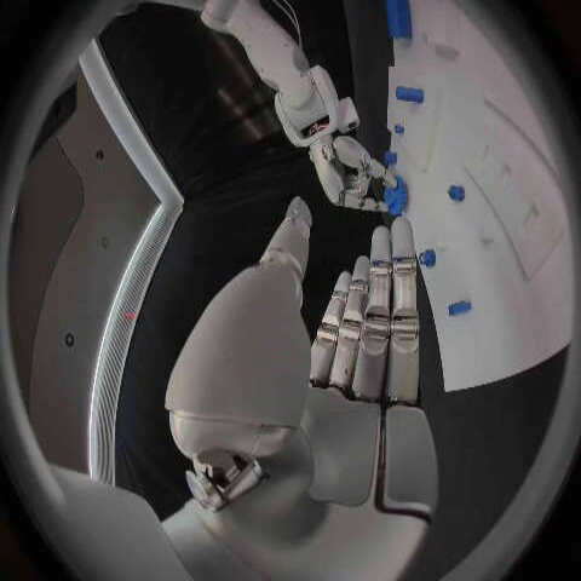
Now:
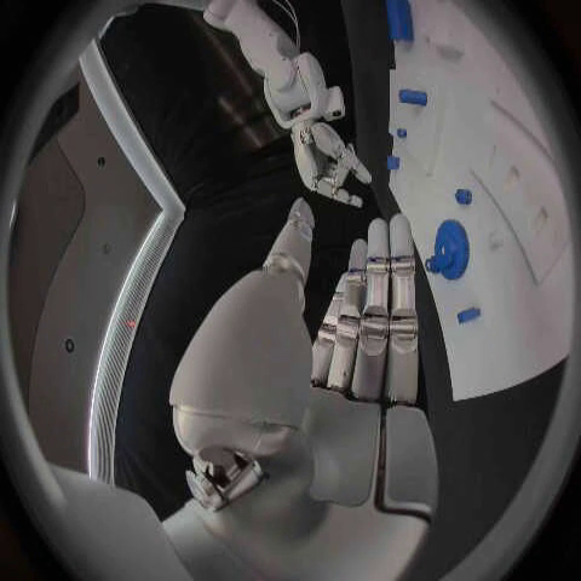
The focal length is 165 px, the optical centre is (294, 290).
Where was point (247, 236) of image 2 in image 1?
[246, 228]
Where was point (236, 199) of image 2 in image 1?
[235, 191]
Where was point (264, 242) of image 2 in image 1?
[263, 235]
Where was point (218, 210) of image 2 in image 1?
[217, 202]
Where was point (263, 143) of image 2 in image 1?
[262, 135]
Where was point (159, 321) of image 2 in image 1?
[158, 313]
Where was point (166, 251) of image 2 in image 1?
[165, 243]
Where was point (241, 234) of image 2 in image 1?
[240, 226]
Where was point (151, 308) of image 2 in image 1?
[151, 300]
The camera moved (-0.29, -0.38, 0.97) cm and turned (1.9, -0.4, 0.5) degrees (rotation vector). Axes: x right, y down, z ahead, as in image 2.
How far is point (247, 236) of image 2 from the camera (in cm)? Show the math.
Match in image 1: (246, 228)
Lens distortion: too large to triangulate
Depth: about 103.7 cm
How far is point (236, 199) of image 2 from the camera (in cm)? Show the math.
Match in image 1: (235, 191)
Lens distortion: too large to triangulate
Depth: about 129.7 cm
